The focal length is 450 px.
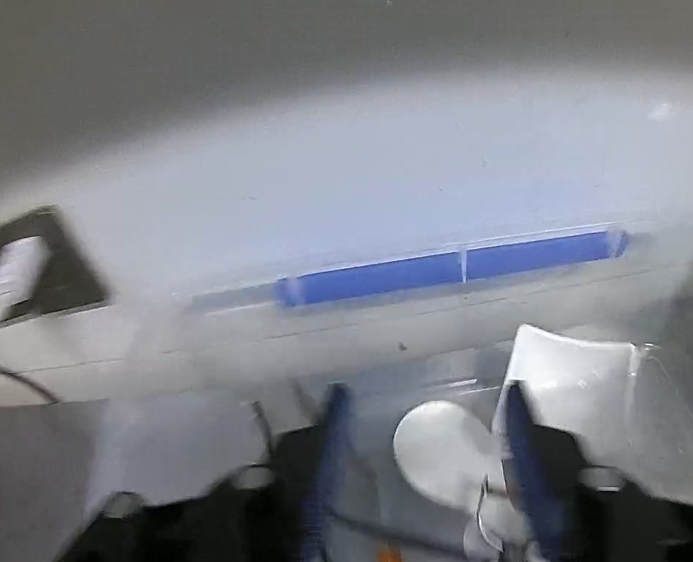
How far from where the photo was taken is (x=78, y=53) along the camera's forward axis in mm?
191

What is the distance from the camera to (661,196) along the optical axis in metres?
0.269

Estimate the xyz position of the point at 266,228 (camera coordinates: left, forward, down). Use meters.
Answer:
(0.051, 0.281, -0.032)

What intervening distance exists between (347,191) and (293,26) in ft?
0.340

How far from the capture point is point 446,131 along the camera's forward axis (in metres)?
0.239

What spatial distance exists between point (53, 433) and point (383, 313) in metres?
0.378

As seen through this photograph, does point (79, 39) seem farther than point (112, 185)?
No

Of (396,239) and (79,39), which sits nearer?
(79,39)

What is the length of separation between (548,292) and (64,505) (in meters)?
0.483

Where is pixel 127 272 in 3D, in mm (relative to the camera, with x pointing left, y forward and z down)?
(159, 300, -6)

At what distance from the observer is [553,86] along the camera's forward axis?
21.8cm

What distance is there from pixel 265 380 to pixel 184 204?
17.7cm

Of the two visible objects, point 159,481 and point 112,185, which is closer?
point 112,185

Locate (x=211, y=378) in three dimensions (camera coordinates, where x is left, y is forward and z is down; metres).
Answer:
(0.122, 0.385, 0.085)

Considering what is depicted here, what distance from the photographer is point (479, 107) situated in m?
0.228

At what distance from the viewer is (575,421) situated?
0.289 meters

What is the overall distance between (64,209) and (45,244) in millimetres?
32

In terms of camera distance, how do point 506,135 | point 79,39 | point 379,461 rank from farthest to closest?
1. point 379,461
2. point 506,135
3. point 79,39

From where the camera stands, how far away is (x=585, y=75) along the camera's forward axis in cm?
21.1

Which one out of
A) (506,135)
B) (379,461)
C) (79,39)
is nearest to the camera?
(79,39)

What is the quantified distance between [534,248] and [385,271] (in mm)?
96

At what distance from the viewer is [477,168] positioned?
0.256 metres

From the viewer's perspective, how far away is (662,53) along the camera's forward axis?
0.638 feet
